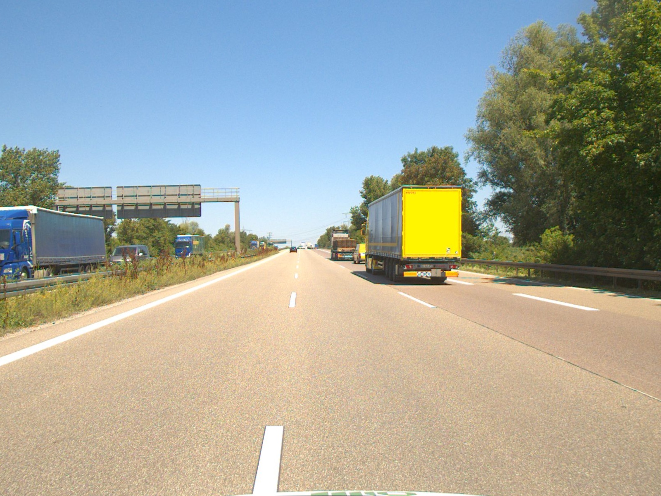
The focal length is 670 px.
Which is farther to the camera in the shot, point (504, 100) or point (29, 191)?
point (29, 191)

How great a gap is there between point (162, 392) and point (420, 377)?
302 centimetres

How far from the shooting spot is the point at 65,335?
1211 cm

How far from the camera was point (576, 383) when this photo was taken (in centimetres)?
762

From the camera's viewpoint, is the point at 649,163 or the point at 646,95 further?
the point at 646,95

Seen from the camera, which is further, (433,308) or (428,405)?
(433,308)

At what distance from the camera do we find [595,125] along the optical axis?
87.7 feet

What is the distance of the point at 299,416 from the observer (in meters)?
6.19

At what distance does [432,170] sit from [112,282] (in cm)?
5129

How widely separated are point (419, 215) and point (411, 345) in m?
16.9

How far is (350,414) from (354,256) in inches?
2831

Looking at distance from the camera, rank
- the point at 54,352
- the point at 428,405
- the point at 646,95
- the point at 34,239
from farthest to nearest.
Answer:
the point at 34,239 → the point at 646,95 → the point at 54,352 → the point at 428,405

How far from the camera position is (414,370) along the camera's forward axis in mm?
8508

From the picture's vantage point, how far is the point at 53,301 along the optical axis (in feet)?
53.2

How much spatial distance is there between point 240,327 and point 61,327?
362 centimetres

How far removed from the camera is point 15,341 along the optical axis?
11297 mm

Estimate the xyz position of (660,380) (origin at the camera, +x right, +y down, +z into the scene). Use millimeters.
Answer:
(3865, 1477, 7824)

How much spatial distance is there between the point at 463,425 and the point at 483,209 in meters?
71.8

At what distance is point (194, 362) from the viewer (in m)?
9.08

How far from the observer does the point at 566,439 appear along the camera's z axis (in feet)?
17.9

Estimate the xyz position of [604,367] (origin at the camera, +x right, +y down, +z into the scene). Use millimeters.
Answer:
(3557, 1482, 8681)

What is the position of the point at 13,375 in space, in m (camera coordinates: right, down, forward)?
(-3.93, 1.51, 8.29)

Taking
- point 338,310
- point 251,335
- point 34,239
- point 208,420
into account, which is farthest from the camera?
point 34,239
